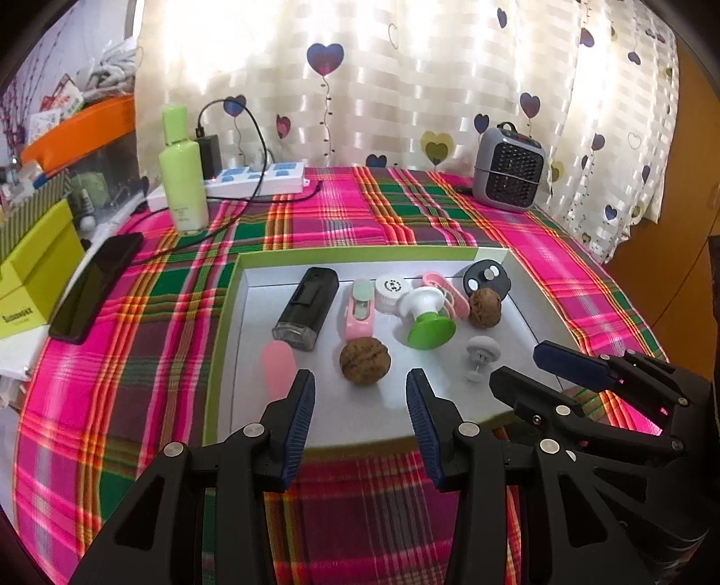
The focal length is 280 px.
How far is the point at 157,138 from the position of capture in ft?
1.140

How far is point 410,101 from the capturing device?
0.412 metres

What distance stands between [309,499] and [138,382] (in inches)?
5.68

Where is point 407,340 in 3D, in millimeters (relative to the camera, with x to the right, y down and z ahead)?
(32, 22, 179)

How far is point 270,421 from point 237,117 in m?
0.542

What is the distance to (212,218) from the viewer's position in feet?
1.004

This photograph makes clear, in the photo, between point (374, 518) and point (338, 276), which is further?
point (338, 276)

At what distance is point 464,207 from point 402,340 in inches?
11.11

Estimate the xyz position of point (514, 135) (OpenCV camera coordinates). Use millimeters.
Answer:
(230, -254, 308)

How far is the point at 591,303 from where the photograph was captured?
24.6 cm

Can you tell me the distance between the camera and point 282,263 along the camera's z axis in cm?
20.7

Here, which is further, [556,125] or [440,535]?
[556,125]

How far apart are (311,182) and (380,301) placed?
279 mm

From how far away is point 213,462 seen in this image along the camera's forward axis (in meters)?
0.065

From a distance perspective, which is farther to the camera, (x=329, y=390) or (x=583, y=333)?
(x=583, y=333)

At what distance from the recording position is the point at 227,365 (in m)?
0.149

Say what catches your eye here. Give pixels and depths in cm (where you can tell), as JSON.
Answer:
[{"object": "black phone", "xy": [97, 288]}, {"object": "green bottle", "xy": [182, 180], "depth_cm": 22.7}, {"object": "green-rimmed white tray", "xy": [225, 315], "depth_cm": 15.7}, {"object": "small white knob", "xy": [482, 351], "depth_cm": 16.8}]

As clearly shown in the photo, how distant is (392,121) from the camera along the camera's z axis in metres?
0.433
